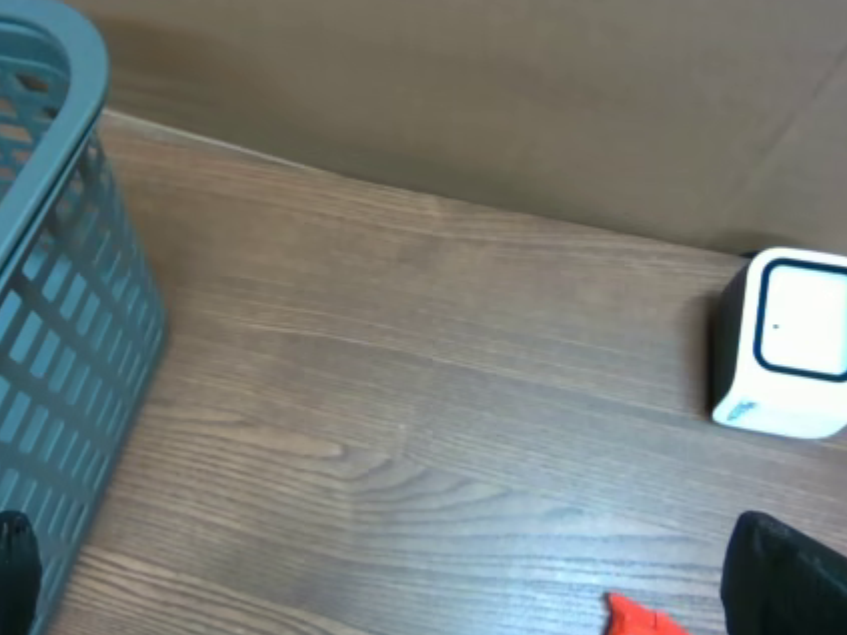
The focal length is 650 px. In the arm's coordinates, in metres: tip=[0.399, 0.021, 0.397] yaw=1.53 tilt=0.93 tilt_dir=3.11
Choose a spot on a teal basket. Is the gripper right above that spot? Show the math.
Teal basket: at (5, 249)
Going straight down, the gripper lands at: (371, 631)
Offset right in the picture: about -0.161 m
Offset up in the picture: about 0.141 m
Picture right, in the arm's axes = (cos(yaw), sin(yaw)) = (cos(1.53), sin(1.53)) = (0.041, 0.999)
Picture up, in the arm's axes = (-sin(yaw), cos(yaw)) = (-0.999, 0.041)
Move = offset right * picture right + offset up * picture up = -0.161 * (0.041, 0.999) + 0.141 * (-0.999, 0.041) = (-0.147, -0.155) m
New position = tip + move = (0.399, 0.021) + (-0.147, -0.155) = (0.252, -0.134) m
Distance to move = sqrt((-0.147)^2 + (-0.155)^2) = 0.214 m
Lined up (within 0.02 m)? 0.214 >= 0.02, so no
